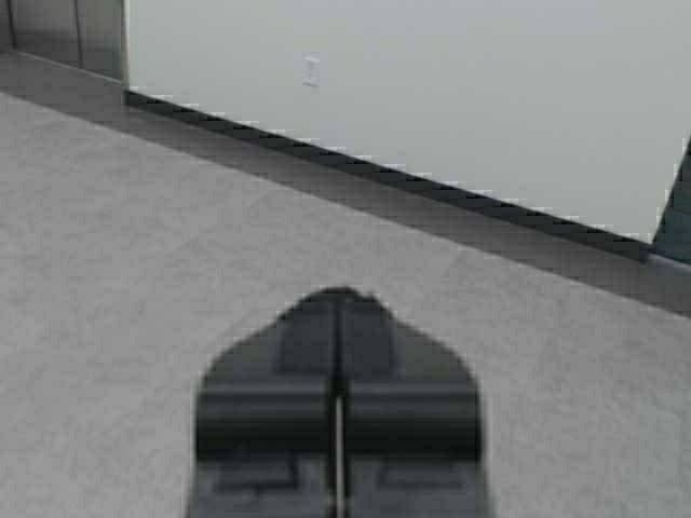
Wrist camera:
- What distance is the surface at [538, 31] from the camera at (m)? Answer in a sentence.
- Measured from the camera, the surface at [538, 31] is 2.29 metres away.
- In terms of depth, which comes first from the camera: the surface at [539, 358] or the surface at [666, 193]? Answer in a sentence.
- Of the surface at [539, 358] and the surface at [666, 193], the one in front from the camera's view is the surface at [539, 358].
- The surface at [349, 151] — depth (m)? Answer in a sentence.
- The camera is separated from the surface at [349, 151] by 2.82 metres.
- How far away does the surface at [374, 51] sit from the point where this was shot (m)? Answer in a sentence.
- From the viewpoint of this photo, the surface at [374, 51] is 2.58 metres away.
